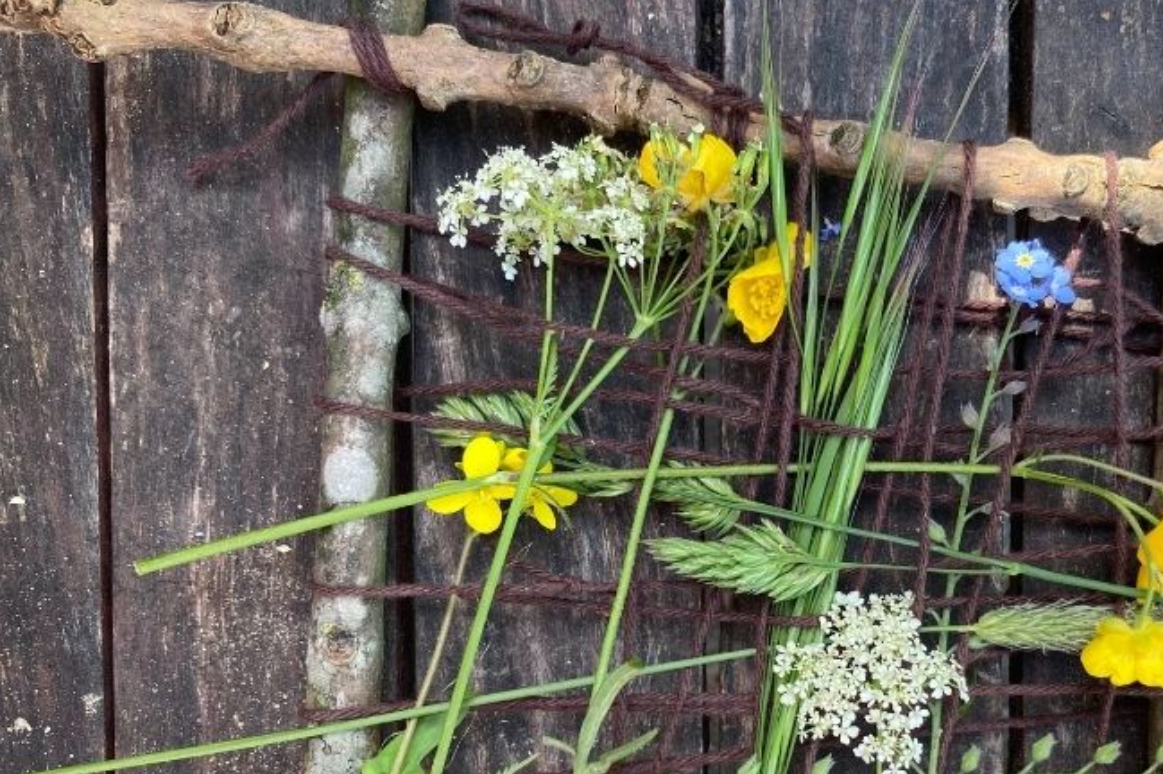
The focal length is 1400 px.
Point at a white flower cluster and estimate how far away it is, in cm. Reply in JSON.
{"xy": [552, 203], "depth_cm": 33.2}
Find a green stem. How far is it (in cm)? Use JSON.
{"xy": [482, 482], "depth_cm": 33.3}
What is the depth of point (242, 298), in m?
0.38
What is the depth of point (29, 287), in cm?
37.7
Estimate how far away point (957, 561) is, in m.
0.36
